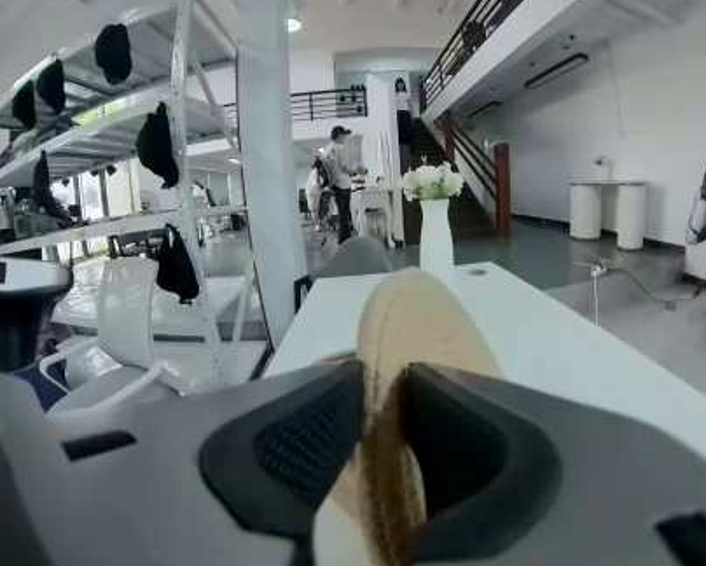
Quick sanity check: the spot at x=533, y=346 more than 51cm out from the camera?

no

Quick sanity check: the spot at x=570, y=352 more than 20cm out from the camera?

yes

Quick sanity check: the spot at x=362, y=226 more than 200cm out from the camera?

yes

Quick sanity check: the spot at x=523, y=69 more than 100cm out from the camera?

yes

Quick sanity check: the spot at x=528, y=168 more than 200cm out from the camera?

yes

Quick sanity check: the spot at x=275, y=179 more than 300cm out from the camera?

no

